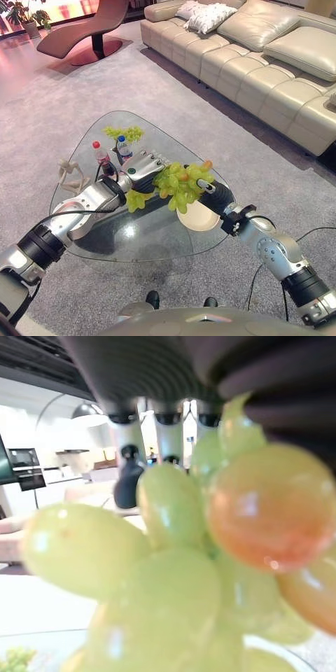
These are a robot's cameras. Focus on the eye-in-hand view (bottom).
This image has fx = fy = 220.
Euclidean distance the spot at x=314, y=389 to the spot at x=143, y=546 (inches)	2.1
depth at the spot at x=314, y=389 (inches)	1.4
the spot at x=309, y=631 range from camera (inches)	2.1
the spot at x=143, y=546 range from camera (inches)	2.5
range the spot at x=97, y=353 to the spot at x=309, y=631 (inches)	3.6
the spot at x=27, y=534 / the spot at x=267, y=395 distance (inches)	2.6
the spot at x=110, y=645 camera range (inches)	1.9
